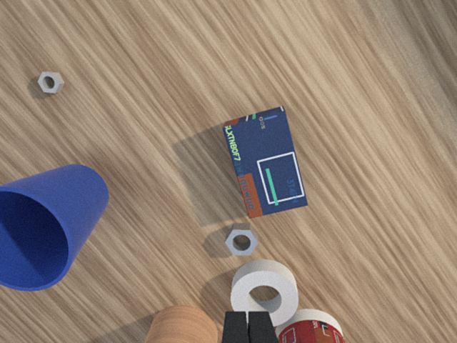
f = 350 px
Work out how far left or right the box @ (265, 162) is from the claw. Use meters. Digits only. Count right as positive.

0.021

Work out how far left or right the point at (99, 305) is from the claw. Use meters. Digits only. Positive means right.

-0.142

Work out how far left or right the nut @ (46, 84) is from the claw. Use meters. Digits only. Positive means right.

-0.159

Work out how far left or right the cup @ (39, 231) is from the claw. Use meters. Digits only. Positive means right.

-0.169

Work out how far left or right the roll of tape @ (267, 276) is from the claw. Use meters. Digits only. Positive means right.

0.027

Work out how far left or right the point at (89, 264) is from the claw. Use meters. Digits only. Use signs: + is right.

-0.146

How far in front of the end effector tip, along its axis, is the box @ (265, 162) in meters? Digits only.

0.117

